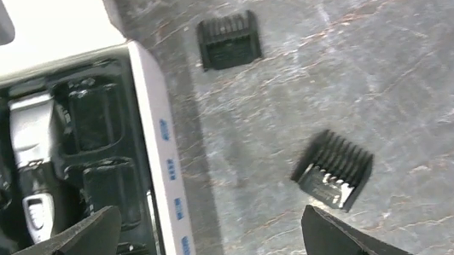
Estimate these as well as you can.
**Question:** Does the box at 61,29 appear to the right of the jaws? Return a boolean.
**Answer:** False

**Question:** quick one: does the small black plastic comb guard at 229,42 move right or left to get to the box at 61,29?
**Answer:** Left.

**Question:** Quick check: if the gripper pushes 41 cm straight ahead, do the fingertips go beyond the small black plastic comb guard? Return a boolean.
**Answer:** True

